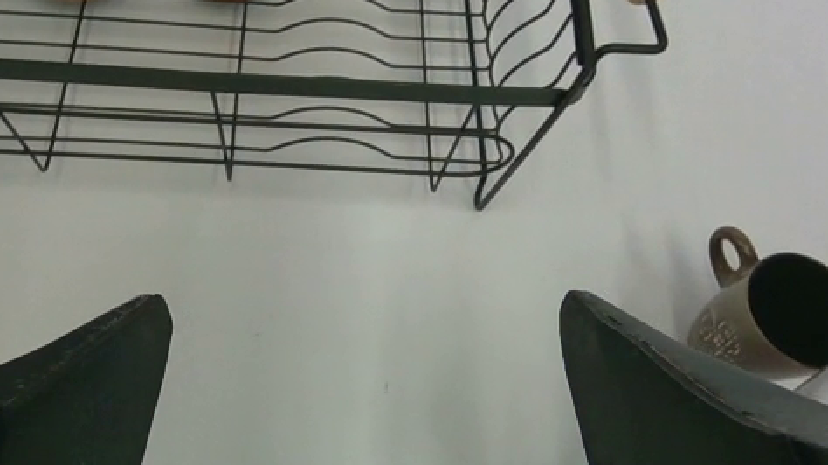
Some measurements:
Operator: If the hand sits mid-frame, which side of it, left or right, has less room to spare because of the dark mug? Return JSON.
Robot: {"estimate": "right"}
Operator: If arms enter from the left and right edges of the photo and the nearer arm always does the grasp, should the right arm take the dark mug? Return JSON.
Robot: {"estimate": "yes"}
